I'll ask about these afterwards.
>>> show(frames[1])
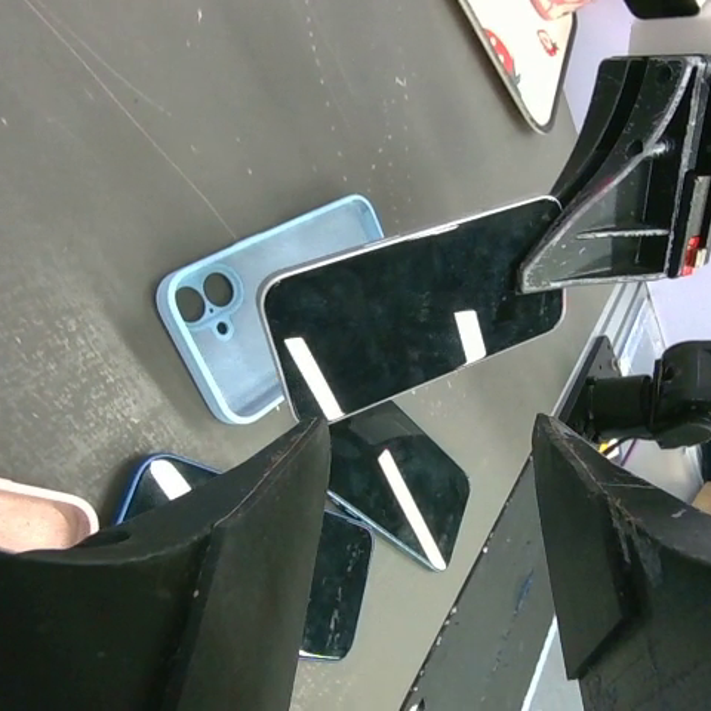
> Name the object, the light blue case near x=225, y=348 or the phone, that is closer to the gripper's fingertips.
the phone
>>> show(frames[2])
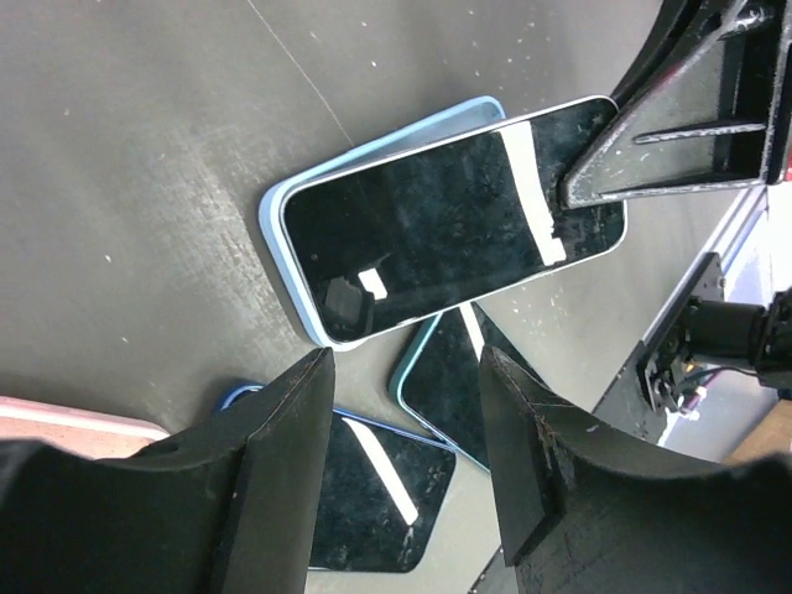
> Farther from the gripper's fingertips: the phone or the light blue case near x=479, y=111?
the light blue case
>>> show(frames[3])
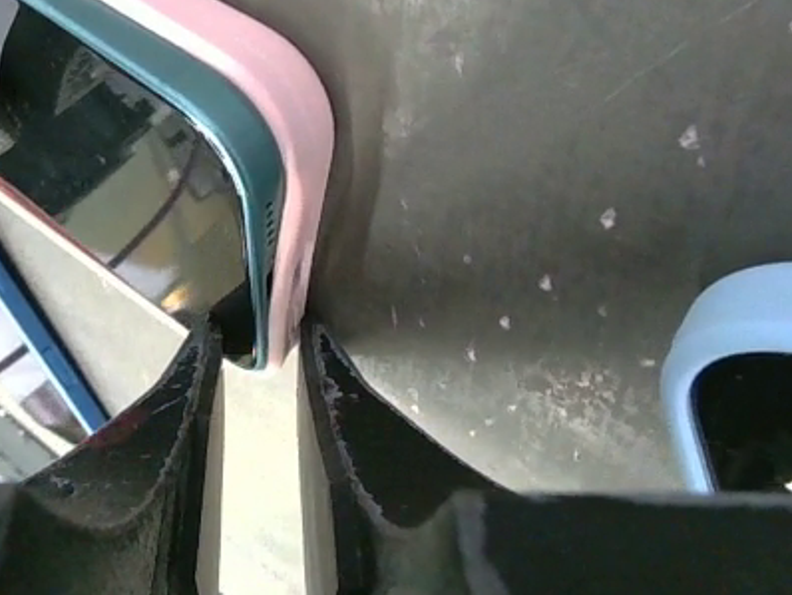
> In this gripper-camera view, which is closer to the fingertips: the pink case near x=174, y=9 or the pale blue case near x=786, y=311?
the pink case
